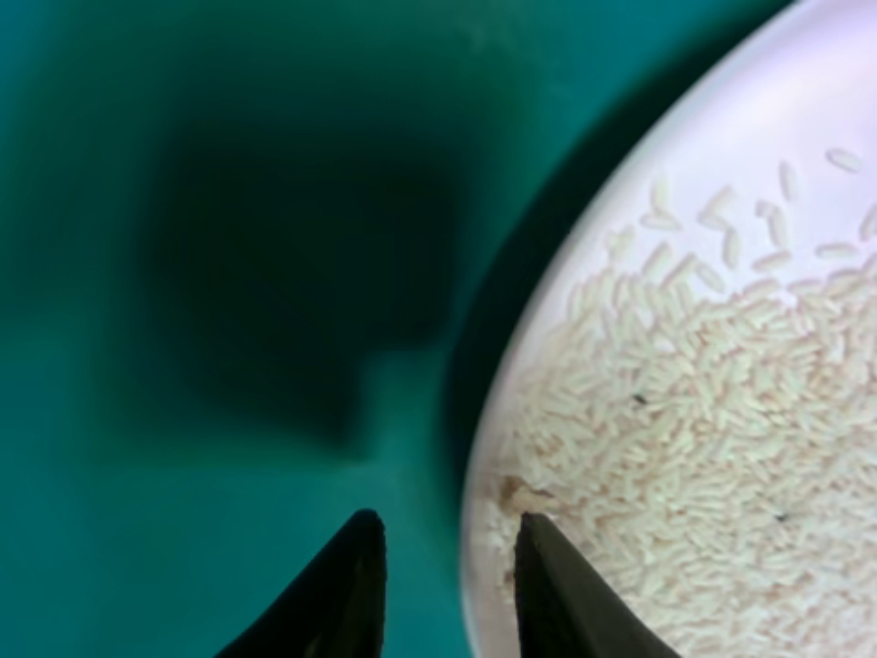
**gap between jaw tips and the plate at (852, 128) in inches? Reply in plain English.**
Distance from the claw tips to the plate at (852, 128) is estimated at 3.7 in.

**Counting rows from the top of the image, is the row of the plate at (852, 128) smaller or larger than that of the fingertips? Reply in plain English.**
The row number is smaller for the plate at (852, 128).

